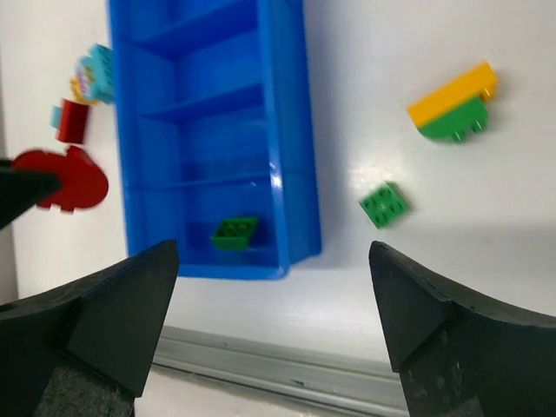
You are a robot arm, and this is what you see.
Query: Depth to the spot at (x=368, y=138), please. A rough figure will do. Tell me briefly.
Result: Looking through the camera, the spot at (x=368, y=138) is about 0.32 meters away.
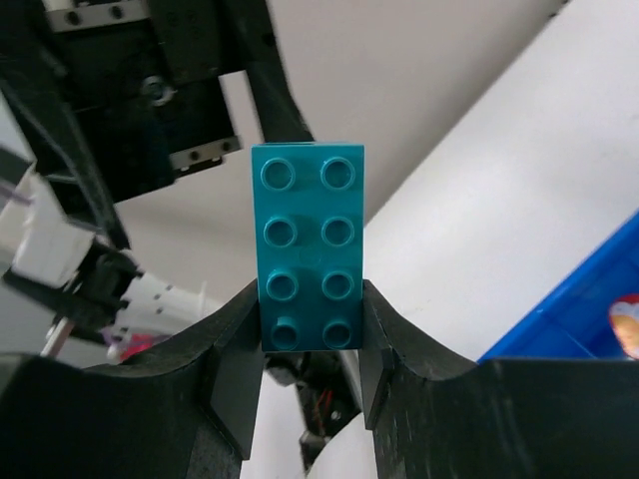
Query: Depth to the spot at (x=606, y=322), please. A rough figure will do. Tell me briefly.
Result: Looking through the camera, the spot at (x=606, y=322) is about 0.37 meters away.
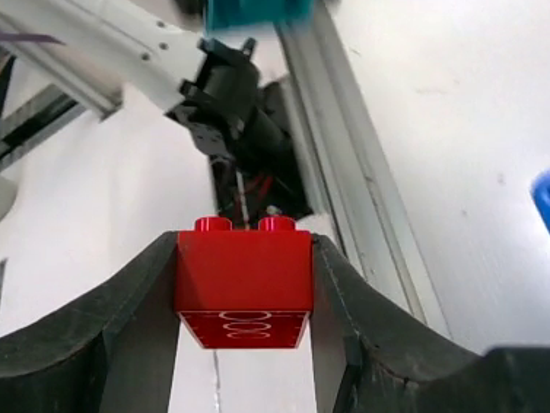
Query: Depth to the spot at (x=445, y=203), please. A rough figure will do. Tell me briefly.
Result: Looking through the camera, the spot at (x=445, y=203) is about 0.49 meters away.
